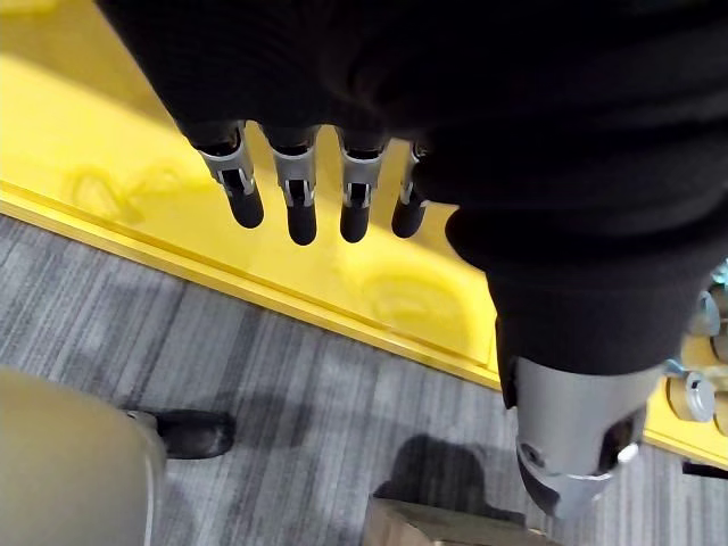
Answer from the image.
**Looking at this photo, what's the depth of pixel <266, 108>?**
7.8 cm

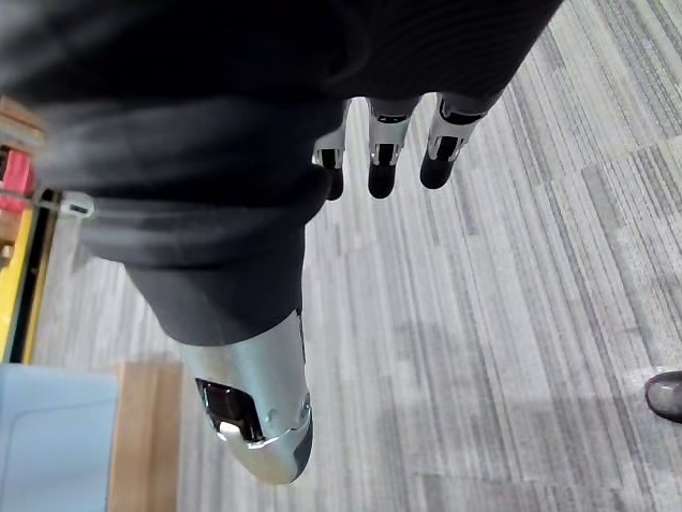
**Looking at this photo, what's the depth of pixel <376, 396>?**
67.9 cm

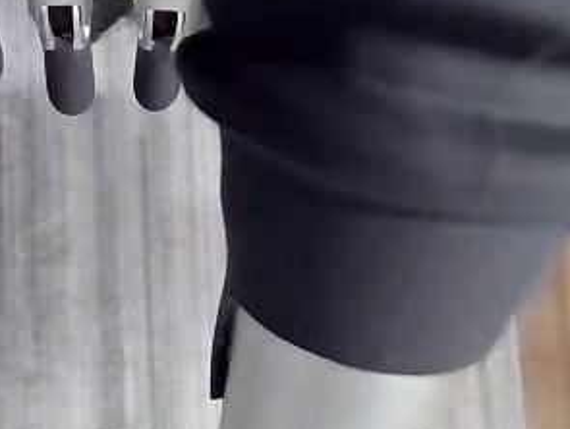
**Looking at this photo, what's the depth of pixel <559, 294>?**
124.6 cm

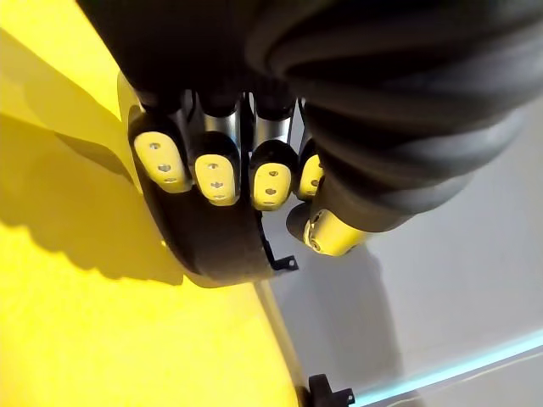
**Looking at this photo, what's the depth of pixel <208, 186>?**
10.7 cm

